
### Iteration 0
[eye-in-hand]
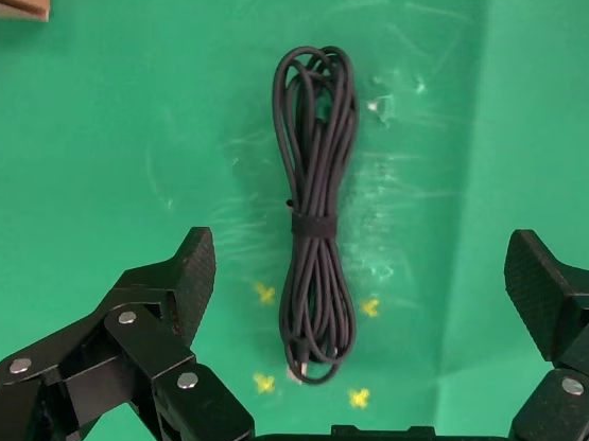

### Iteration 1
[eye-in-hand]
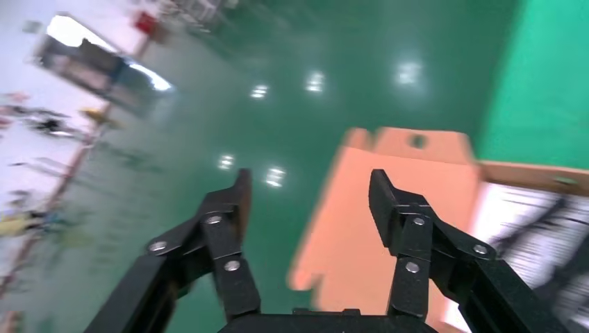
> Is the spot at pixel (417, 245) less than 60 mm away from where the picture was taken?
no
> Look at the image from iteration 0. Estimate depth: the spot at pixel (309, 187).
221 mm
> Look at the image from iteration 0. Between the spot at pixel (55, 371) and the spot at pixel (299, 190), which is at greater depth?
the spot at pixel (299, 190)
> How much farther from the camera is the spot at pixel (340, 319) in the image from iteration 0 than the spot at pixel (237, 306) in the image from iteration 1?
164 mm
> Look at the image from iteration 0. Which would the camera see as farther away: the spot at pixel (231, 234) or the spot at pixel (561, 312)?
the spot at pixel (231, 234)
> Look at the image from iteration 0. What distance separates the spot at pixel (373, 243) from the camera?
246 mm
